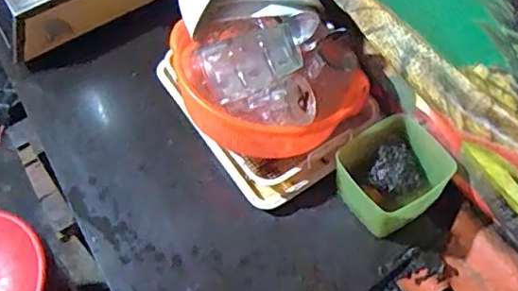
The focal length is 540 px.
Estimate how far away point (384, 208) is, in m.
0.671
